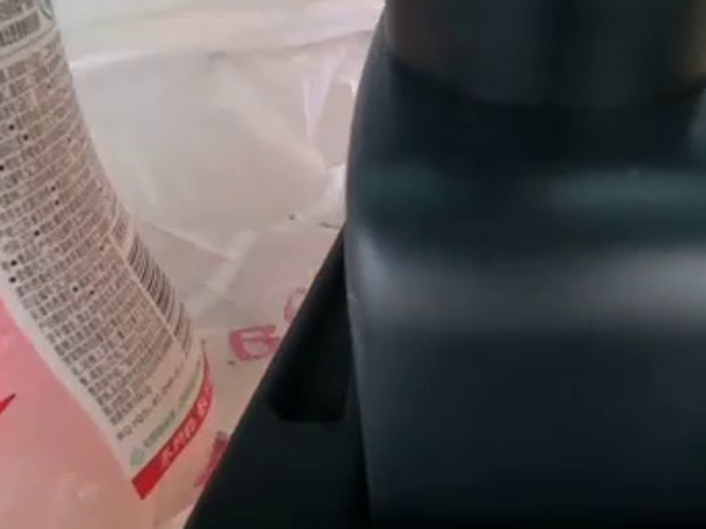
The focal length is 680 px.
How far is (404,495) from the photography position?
0.066m

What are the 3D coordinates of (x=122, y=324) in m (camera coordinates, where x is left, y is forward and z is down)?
(0.043, 0.138, 0.011)

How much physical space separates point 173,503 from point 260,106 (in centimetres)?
13.7

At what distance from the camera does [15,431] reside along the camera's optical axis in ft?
0.414

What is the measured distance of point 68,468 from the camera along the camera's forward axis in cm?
13.5

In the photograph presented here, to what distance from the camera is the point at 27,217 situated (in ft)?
0.374

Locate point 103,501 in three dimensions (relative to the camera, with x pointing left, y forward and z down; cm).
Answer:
(4.8, 14.2, 4.6)

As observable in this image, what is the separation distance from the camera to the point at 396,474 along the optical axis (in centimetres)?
6.5

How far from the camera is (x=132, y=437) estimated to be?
142 mm

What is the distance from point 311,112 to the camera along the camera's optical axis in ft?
0.811

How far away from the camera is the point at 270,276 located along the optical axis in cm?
21.1
